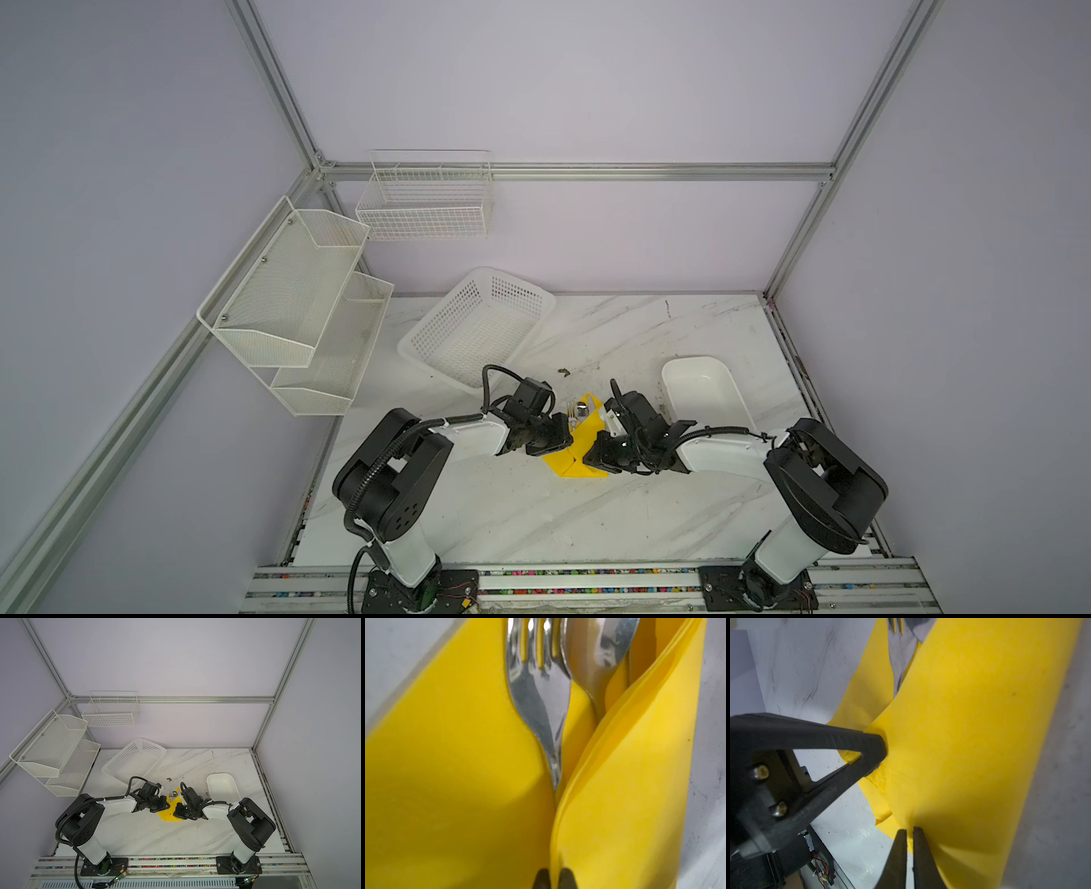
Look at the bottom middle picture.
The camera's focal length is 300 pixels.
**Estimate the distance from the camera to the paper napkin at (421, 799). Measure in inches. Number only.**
3.2

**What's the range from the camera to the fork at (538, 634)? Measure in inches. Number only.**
3.4

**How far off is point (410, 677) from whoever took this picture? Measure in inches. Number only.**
2.8

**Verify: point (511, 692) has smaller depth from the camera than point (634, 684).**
Yes

